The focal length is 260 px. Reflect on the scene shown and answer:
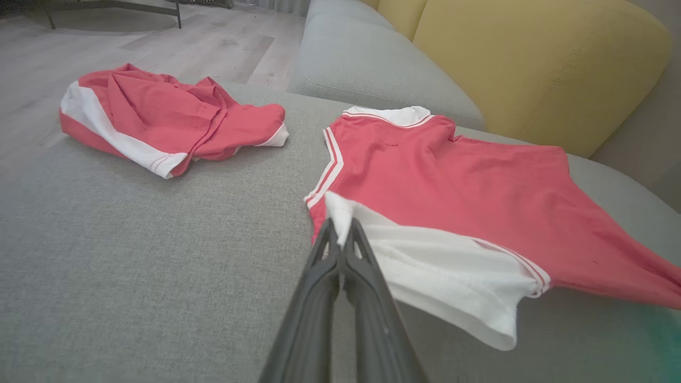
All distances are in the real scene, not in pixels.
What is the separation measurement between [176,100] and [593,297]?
0.497 meters

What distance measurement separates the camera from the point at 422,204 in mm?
269

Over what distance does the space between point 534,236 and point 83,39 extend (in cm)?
216.2

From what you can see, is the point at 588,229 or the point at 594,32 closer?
the point at 588,229

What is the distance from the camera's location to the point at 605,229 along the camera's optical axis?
0.966ft

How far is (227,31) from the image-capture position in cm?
199.1

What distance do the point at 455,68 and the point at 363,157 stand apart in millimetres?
940

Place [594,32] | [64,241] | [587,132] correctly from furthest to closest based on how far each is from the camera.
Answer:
1. [587,132]
2. [594,32]
3. [64,241]

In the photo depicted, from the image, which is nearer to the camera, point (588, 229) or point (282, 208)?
point (282, 208)

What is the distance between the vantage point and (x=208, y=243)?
8.29 inches

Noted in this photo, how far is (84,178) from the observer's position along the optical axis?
9.16 inches

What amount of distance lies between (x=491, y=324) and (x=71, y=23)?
8.196 ft

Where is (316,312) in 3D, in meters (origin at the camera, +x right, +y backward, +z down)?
(-0.006, -0.066, 0.028)

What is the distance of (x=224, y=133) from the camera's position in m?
0.284

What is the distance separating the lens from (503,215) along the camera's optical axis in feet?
0.948

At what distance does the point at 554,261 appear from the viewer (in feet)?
0.767

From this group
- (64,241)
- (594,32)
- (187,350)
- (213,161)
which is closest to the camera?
(187,350)

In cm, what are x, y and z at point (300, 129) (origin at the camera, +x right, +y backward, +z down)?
(-5.5, -35.4, -10.1)

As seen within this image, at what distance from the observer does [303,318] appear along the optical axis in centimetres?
6.3

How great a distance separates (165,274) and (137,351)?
0.169 feet

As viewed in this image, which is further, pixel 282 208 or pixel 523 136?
pixel 523 136

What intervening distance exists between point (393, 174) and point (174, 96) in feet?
0.869

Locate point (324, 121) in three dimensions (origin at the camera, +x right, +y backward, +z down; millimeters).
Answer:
(-25, -390, -124)
